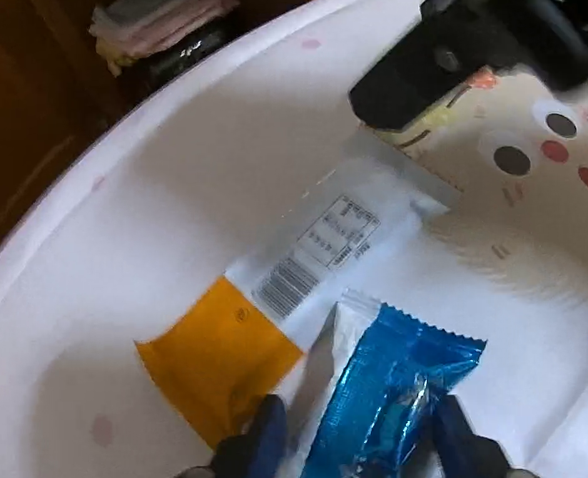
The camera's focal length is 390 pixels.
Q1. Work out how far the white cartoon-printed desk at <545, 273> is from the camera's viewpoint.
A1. 12.4 centimeters.

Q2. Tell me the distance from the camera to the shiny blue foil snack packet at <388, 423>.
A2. 9.9 centimeters.

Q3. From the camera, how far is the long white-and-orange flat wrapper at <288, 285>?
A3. 13.6 centimeters.

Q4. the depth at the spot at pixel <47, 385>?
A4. 15.3 centimeters.

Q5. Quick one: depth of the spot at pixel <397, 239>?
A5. 14.3 centimeters.

